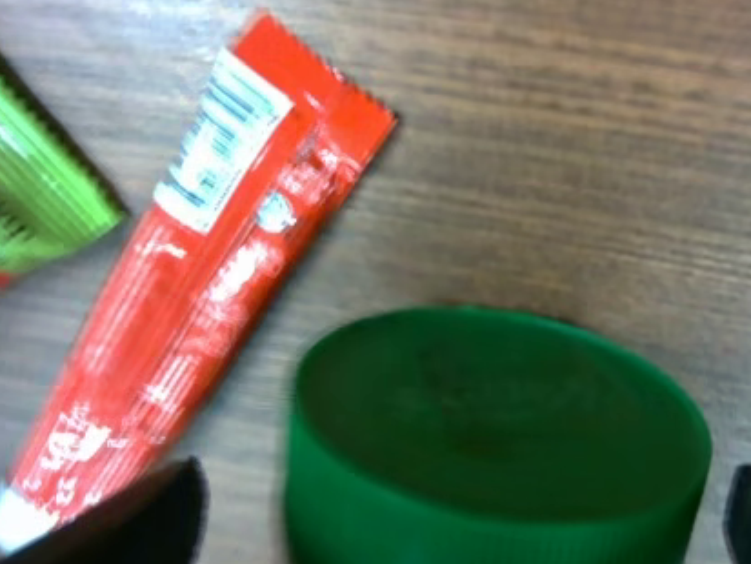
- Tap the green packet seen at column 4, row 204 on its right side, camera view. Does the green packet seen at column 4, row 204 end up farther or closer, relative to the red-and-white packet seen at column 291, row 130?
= farther
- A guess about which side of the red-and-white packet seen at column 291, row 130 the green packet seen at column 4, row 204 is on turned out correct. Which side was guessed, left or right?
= left
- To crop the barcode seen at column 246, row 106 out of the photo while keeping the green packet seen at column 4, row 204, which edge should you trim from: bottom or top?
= top
